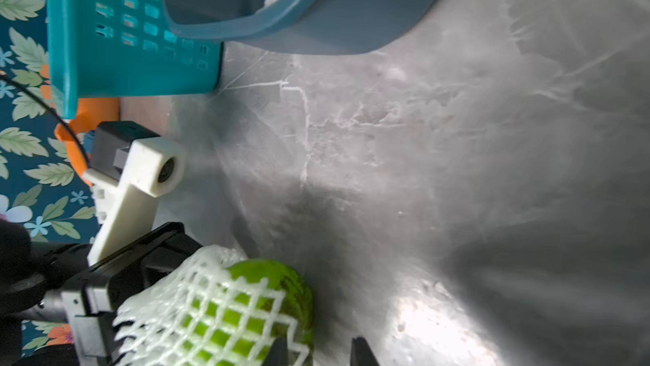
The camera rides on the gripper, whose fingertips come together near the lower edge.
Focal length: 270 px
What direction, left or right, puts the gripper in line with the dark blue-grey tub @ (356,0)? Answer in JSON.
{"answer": "right"}

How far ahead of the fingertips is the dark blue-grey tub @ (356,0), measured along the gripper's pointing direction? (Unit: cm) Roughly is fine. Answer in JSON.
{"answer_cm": 4}

